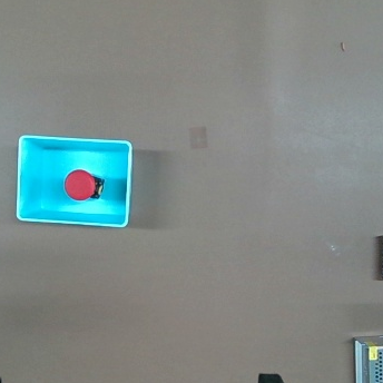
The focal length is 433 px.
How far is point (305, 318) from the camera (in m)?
0.615
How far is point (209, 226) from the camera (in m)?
0.610
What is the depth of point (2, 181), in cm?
61.7
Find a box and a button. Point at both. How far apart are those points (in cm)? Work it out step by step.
Box: pixel (34, 187), depth ≈ 58.9 cm
Button: pixel (80, 185), depth ≈ 53.5 cm
Offset in the image plane ≈ 7.2 cm
Depth offset = 58.9 − 53.5 = 5.4 cm
Straight-line distance = √(offset in the image plane² + depth offset²) = √(7.2² + 5.4²) = 9.0 cm
